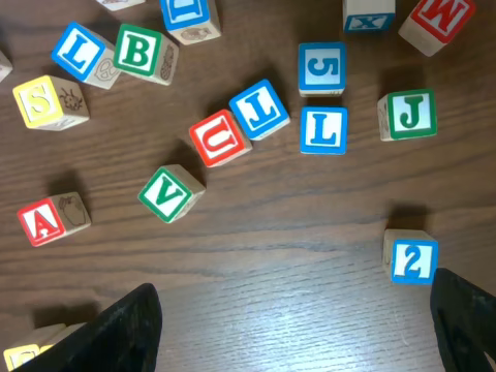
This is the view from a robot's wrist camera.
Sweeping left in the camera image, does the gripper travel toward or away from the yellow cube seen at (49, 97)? toward
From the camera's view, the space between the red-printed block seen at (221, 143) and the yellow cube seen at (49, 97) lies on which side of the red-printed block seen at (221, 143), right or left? left
